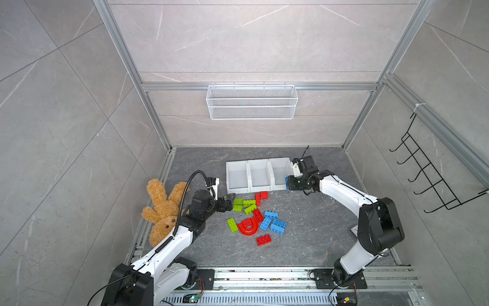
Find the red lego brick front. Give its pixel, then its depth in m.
(265, 239), 0.835 m
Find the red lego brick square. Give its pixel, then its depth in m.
(263, 195), 0.968 m
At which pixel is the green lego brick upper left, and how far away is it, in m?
(240, 201), 0.975 m
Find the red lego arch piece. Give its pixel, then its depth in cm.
(248, 227), 88.7 cm
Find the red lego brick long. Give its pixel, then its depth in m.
(257, 198), 0.965 m
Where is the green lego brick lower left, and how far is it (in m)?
(236, 208), 0.945 m
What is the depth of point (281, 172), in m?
1.11
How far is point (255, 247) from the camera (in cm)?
83.3
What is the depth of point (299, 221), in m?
0.91
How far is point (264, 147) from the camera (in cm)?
123.1
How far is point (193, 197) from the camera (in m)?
0.63
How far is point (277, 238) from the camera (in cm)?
85.9
